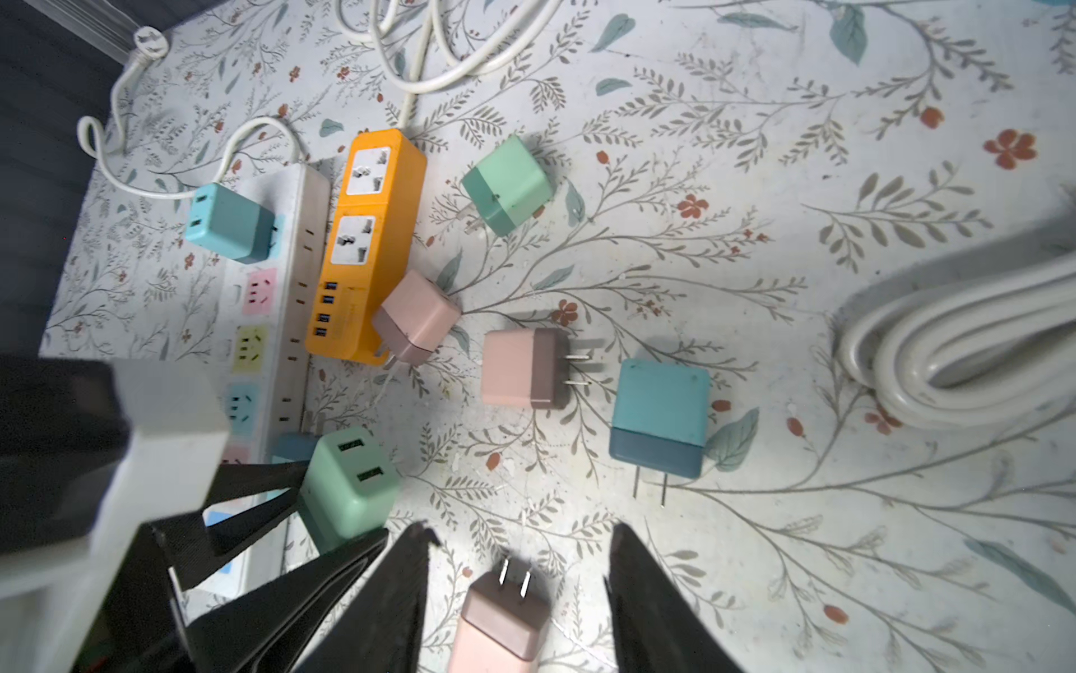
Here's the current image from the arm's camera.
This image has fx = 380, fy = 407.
Would moving the gripper rightward in the image take it from the teal plug at pixel column 506, row 185 toward the white power strip at pixel column 259, row 358?
=> no
Dragging both straight at the camera, does the green plug at pixel column 349, row 489 reach it before the orange power strip at pixel column 367, row 248?
=> yes
Is a small rightward camera yaw a good way to centre the green plug at pixel column 349, row 489?
=> no
With the gripper at the image centre, which of its sides is more likely to bump the orange power strip at pixel column 367, row 248, right or left?
=> left
If the teal plug at pixel column 506, row 185 were shoved straight away from the white power strip at pixel column 259, row 358, which way would it slide in the camera's view, right or left?
=> right
If the picture were flipped upside down, would the white power strip at pixel column 259, row 358 be above the green plug at pixel column 349, row 489?
=> no
